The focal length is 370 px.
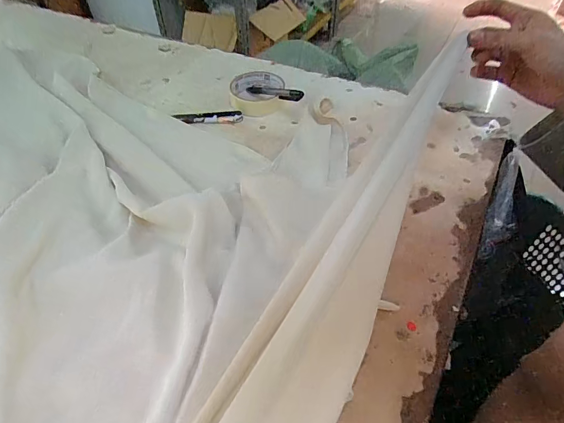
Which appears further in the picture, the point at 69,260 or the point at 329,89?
the point at 329,89

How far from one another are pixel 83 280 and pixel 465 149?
448 millimetres

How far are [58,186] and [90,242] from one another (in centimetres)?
10.8

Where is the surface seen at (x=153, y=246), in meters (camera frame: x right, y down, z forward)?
(-0.120, 0.033, 0.344)

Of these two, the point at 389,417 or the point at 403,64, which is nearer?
the point at 389,417

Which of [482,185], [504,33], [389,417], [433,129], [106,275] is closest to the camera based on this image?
[389,417]

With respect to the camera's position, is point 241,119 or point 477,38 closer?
point 477,38

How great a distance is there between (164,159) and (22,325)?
239mm

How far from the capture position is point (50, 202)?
39.1 centimetres

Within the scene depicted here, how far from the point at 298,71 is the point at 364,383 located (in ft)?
1.56

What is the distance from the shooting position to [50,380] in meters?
0.28

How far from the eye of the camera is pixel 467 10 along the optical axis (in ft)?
1.19

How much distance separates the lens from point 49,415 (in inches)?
10.50

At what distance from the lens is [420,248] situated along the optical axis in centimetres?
36.6

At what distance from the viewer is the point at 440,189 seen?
41.8 cm

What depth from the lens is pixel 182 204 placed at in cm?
35.5

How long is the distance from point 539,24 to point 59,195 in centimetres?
51.8

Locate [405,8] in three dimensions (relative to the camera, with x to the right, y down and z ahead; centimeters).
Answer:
(84.4, -138.2, 250.3)

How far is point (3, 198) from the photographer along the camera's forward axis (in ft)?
1.25

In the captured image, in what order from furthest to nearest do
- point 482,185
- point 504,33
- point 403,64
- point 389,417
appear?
point 403,64, point 482,185, point 504,33, point 389,417

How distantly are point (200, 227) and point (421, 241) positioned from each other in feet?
0.73

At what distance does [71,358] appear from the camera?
0.945 feet

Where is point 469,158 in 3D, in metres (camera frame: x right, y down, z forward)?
(0.231, -0.065, 0.452)
